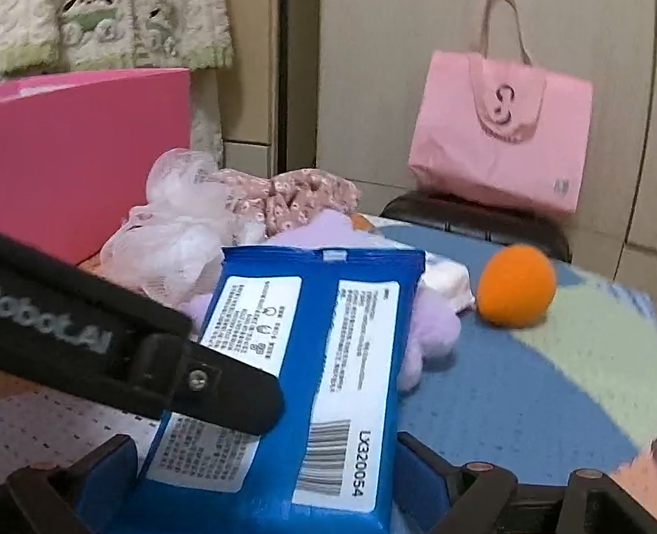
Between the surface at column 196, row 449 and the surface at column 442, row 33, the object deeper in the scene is the surface at column 442, row 33.
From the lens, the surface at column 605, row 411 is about 19.1 centimetres away.
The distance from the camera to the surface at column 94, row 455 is 10.1 centimetres.
